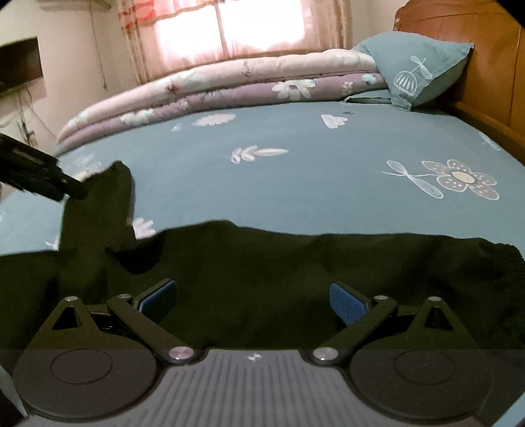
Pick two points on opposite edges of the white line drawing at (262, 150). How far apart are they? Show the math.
Real span ≈ 10.1 cm
Edge pixels: (231, 156), (281, 148)
Span in pixels = √((281 - 231)² + (156 - 148)²) = 51 px
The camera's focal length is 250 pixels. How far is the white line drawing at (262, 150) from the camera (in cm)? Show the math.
Distance from the camera = focal length × real span / span in pixels = 250 × 10.1 / 51 = 49.5 cm
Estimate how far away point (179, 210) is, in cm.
34.2
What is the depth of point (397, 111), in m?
0.646
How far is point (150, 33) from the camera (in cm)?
176.9
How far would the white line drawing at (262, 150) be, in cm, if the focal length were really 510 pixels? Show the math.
Distance from the camera = focal length × real span / span in pixels = 510 × 10.1 / 51 = 101.0 cm
